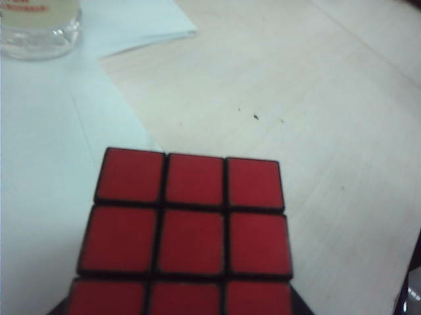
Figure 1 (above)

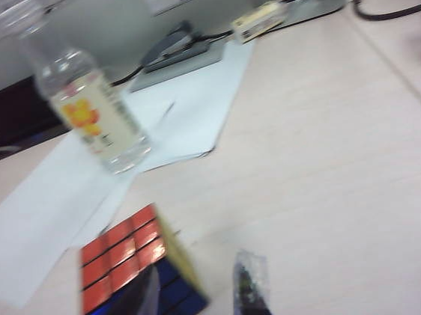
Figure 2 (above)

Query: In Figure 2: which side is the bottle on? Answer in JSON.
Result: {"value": "left"}
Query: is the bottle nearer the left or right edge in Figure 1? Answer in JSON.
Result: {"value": "left"}
